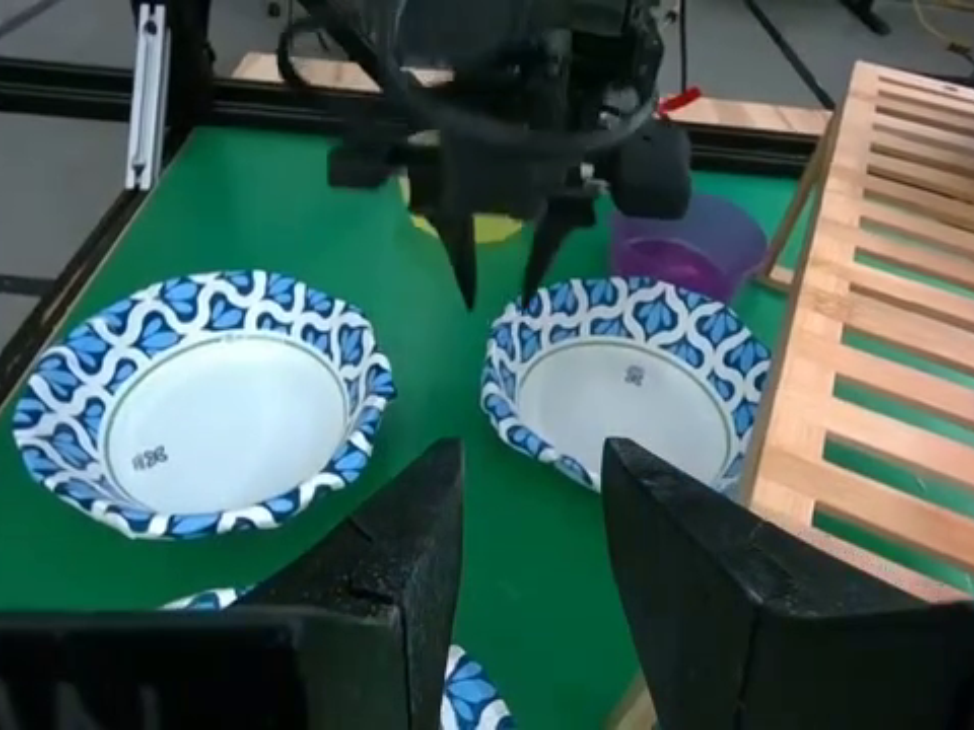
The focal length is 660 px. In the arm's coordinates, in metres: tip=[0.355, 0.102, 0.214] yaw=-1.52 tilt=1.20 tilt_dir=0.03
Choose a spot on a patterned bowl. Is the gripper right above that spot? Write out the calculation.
Patterned bowl: pixel (630, 386)
Spot straight below the gripper: below the image
Error right in the image ~ 0.093 m
Error up in the image ~ 0.244 m
Image right, in the arm's axes = (cos(yaw), sin(yaw)) = (cos(-1.52), sin(-1.52)) = (0.051, -0.999)
Image up, in the arm's axes = (-sin(yaw), cos(yaw)) = (0.999, 0.051)
Move = error right * image right + error up * image up = 0.093 * (0.051, -0.999) + 0.244 * (0.999, 0.051) = (0.248, -0.080) m
New position = tip + move = (0.355, 0.102) + (0.248, -0.080) = (0.603, 0.022) m
Distance to move = sqrt(0.248**2 + (-0.080)**2) = 0.261 m
Lined up (within 0.02 m)? 0.261 >= 0.02, so no
